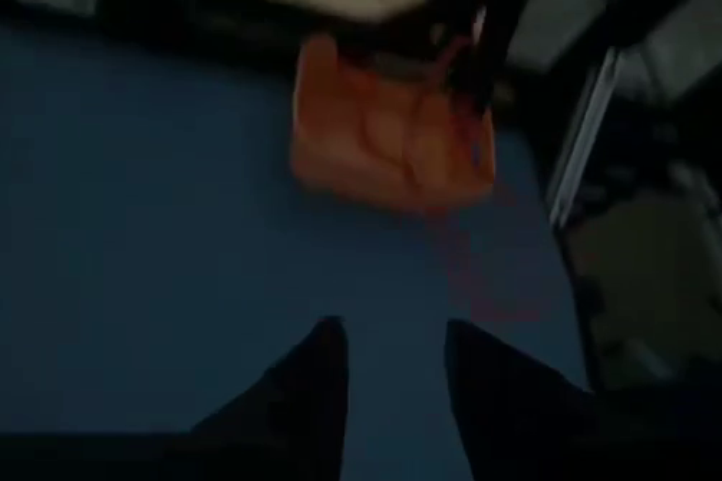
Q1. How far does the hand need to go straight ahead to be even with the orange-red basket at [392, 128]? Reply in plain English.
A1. The forward distance from the fingertips along the gripper's pointing direction to the orange-red basket at [392, 128] is 12.5 inches.

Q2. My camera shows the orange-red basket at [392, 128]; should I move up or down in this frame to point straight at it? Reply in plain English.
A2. Aiming the end effector at the orange-red basket at [392, 128] requires, in the camera image, a move up.

